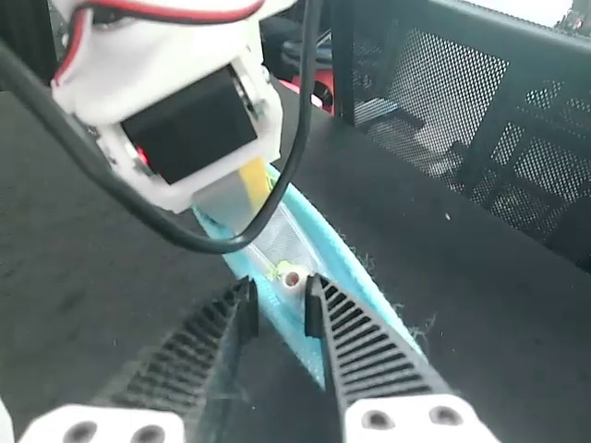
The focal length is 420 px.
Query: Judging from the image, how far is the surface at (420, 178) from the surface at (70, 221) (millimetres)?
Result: 383
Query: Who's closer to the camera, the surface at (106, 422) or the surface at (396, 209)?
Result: surface at (106, 422)
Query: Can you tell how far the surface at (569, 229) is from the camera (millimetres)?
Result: 458
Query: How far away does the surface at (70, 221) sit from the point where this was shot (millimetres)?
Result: 357
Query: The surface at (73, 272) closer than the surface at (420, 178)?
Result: Yes.
